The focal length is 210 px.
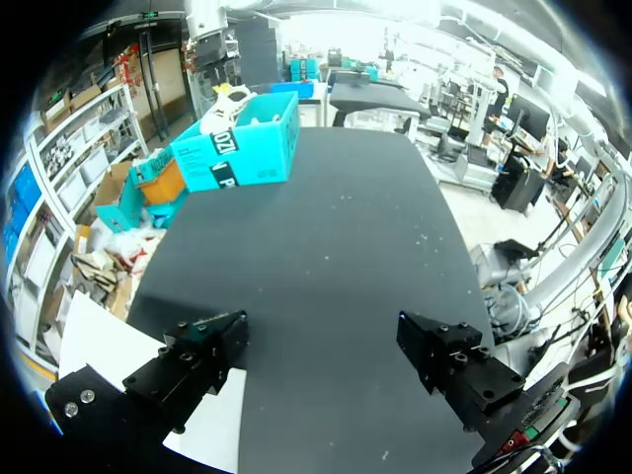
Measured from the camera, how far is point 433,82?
2.623 meters

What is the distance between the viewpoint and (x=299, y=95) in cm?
121.8

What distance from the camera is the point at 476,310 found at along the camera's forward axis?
0.916ft

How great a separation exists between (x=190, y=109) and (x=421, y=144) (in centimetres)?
349.6

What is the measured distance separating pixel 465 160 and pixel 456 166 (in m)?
0.167

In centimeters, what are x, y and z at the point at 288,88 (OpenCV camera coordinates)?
(-23.8, -110.0, 117.6)

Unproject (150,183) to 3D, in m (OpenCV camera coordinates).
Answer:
(-1.262, -0.439, 1.101)

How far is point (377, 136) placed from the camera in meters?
0.683

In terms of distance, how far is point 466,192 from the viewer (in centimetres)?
169.8

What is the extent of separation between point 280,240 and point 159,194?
1483mm

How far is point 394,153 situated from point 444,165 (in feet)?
5.649

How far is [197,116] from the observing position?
2.561 m

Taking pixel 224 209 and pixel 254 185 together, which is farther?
pixel 254 185

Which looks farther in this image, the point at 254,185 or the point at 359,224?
the point at 254,185

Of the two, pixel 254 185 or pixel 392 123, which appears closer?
pixel 254 185

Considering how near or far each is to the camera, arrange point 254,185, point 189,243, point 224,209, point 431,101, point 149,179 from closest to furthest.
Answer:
point 189,243 < point 224,209 < point 254,185 < point 149,179 < point 431,101

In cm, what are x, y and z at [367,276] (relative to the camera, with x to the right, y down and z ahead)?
(7.4, 5.4, 33.1)

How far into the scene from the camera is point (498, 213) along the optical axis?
1.525 m

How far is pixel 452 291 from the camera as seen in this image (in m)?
0.305

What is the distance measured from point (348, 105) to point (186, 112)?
285.9 centimetres

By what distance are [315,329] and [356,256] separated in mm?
144

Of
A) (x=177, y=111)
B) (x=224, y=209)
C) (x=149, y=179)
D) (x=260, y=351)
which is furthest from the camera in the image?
(x=177, y=111)

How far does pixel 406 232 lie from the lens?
1.276ft
